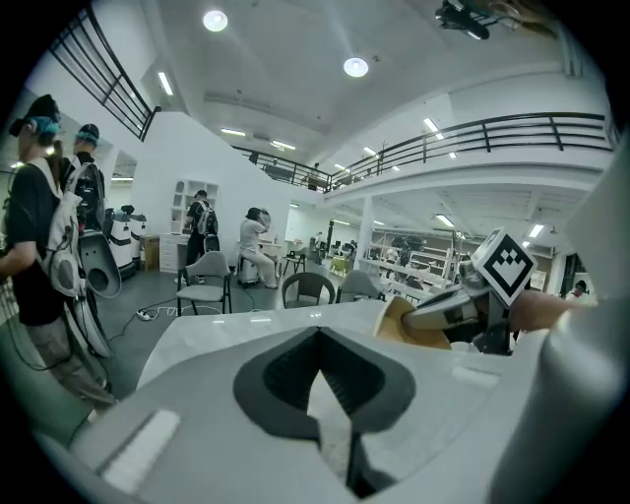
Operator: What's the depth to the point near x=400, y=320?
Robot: Around 20 cm.
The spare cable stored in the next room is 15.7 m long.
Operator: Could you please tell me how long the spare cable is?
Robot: 15.7 m
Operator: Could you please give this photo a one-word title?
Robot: Workshop
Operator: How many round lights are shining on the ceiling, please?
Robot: Two round lights
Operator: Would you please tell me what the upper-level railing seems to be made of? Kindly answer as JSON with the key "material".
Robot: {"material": "metal"}
